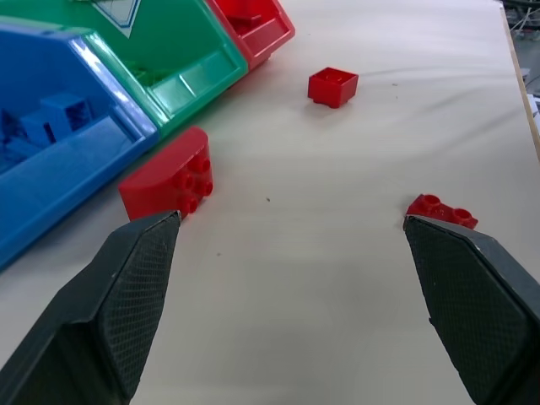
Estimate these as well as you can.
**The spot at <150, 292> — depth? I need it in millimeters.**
77 mm

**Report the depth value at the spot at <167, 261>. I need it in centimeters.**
9.2 cm

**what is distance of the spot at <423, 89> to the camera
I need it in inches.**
12.0 in

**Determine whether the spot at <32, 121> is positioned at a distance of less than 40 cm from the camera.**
yes

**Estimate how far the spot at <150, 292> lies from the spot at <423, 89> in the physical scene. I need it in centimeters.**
31.0 cm

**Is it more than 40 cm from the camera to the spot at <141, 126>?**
no

